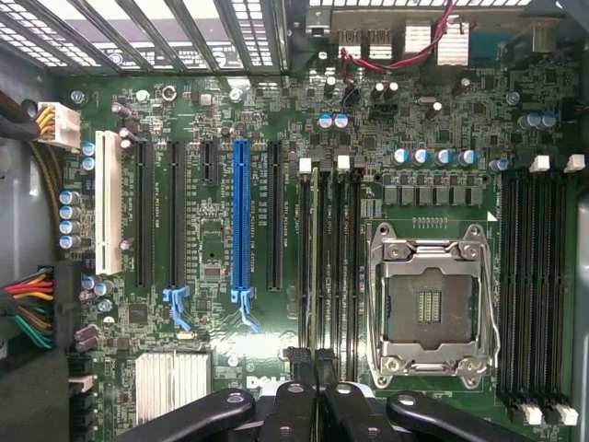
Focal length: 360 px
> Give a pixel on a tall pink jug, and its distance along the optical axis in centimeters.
Tall pink jug not found
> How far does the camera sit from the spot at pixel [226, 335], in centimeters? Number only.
22.8
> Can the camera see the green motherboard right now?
Yes
